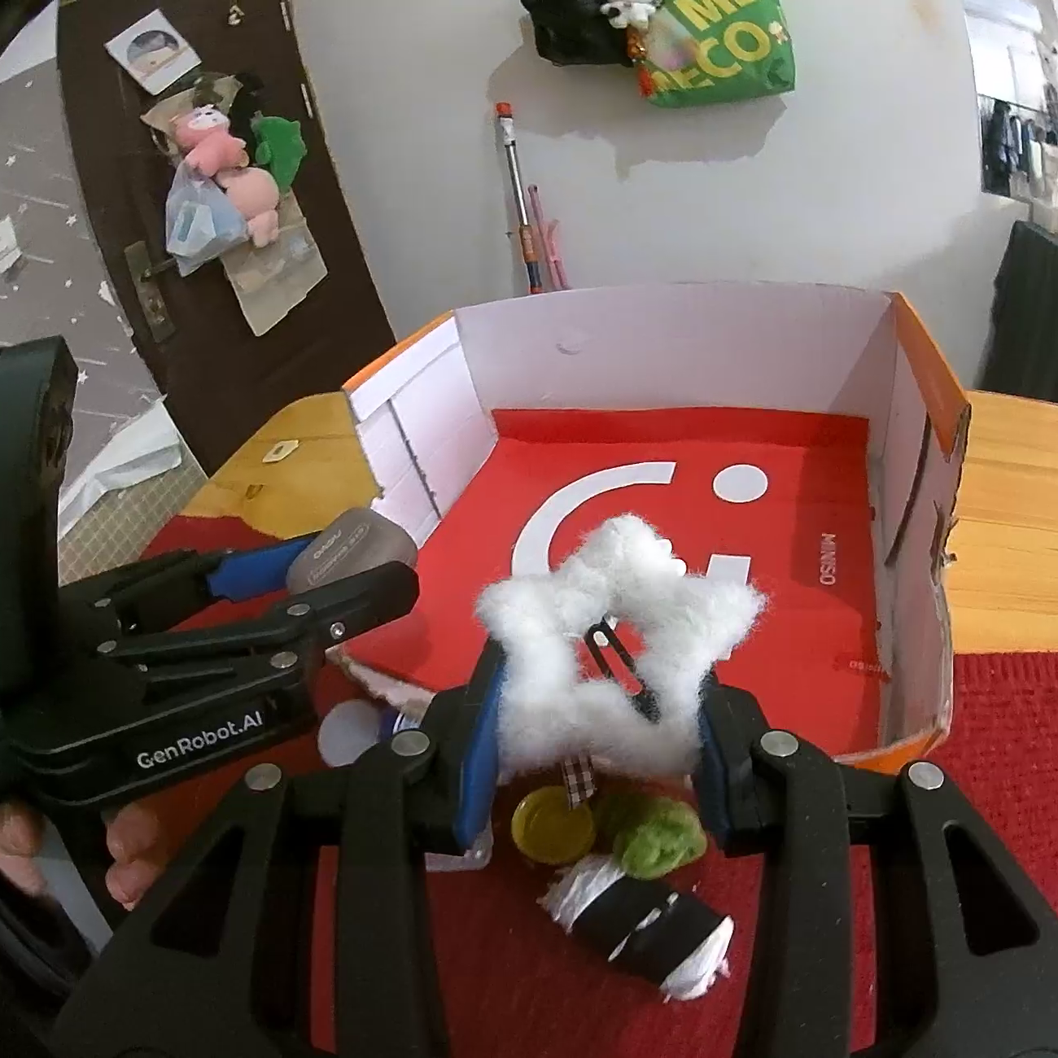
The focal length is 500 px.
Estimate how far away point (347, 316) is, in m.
1.355
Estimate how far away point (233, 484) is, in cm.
47.0
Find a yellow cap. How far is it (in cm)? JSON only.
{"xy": [551, 832], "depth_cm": 15.9}
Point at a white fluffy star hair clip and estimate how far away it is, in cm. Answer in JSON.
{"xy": [555, 714], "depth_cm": 9.6}
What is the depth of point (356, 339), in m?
1.413
